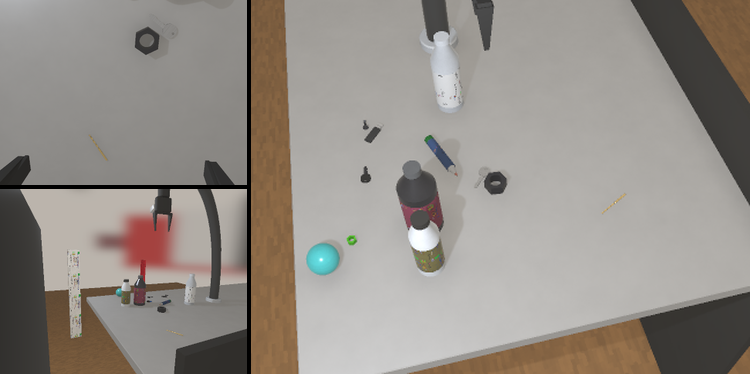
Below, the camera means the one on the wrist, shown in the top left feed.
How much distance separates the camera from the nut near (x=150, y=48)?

about 48.4 cm

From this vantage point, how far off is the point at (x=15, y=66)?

about 52.5 cm

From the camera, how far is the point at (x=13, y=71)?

about 52.8 cm

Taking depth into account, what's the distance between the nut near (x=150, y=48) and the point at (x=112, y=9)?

about 8.9 cm

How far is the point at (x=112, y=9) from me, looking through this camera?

about 48.6 cm

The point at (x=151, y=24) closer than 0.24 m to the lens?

no

